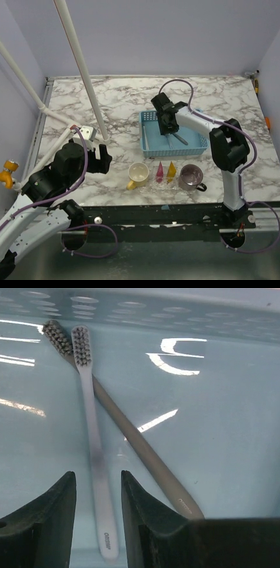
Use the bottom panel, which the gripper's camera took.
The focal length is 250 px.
How far forward must the end effector still travel before its fingertips draw even with the pale blue brush @ (94, 449)?
A. 1 in
B. 2 in
-> A
